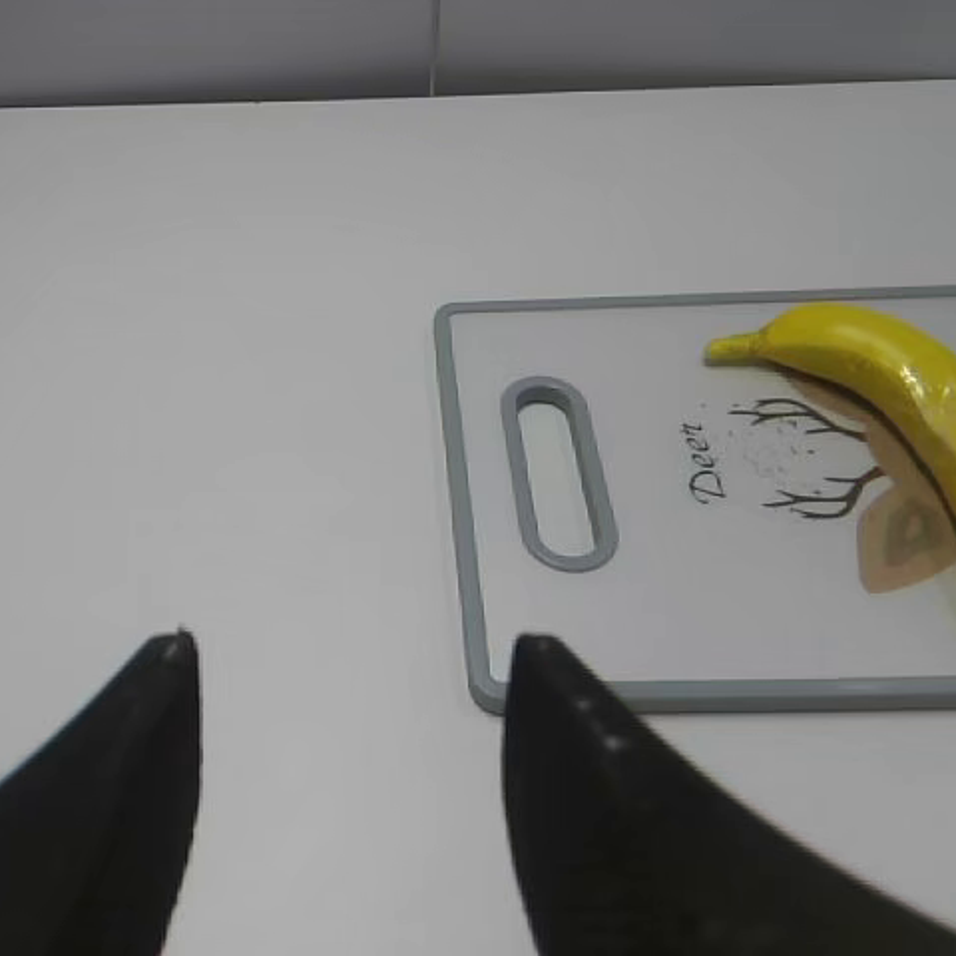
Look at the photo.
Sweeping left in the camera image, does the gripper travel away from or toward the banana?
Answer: Away from.
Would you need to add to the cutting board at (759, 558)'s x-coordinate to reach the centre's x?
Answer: No.
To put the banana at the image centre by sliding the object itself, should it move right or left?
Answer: Left.
